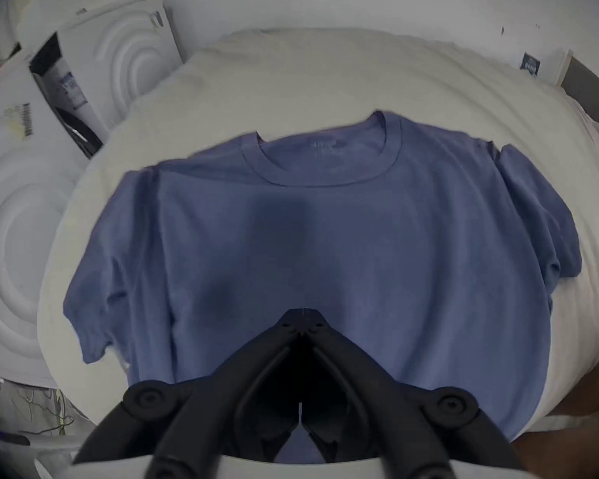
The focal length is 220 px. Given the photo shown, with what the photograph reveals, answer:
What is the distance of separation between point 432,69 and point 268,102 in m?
0.39

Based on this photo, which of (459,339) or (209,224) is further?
(209,224)

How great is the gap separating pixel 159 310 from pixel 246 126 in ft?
0.77

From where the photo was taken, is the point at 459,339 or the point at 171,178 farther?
the point at 171,178

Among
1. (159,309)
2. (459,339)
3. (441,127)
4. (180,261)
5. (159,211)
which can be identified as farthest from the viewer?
(441,127)

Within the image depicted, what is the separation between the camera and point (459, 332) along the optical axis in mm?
133

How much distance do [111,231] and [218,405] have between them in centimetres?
24.0

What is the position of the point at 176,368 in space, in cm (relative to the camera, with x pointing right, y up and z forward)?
(-9.7, -10.4, 13.8)

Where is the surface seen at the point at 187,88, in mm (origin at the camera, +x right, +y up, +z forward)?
(-236, 307, 344)

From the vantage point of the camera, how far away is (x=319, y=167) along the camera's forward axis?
207 millimetres

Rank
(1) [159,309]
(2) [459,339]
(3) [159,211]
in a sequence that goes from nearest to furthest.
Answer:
(2) [459,339]
(1) [159,309]
(3) [159,211]

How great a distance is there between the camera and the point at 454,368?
0.12 metres

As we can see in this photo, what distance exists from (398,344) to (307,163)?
181 millimetres

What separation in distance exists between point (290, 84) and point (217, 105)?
12.3cm

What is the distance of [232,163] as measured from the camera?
0.725 feet

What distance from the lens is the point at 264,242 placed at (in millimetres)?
180

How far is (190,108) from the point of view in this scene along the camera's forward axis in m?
0.30

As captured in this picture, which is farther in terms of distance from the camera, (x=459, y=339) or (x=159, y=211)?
(x=159, y=211)

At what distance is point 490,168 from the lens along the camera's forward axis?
7.45 inches

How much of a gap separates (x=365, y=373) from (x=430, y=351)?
0.11 meters

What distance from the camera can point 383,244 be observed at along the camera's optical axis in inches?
6.62

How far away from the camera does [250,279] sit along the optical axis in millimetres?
168

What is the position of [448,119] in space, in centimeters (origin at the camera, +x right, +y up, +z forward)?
(21.7, 16.9, 23.6)
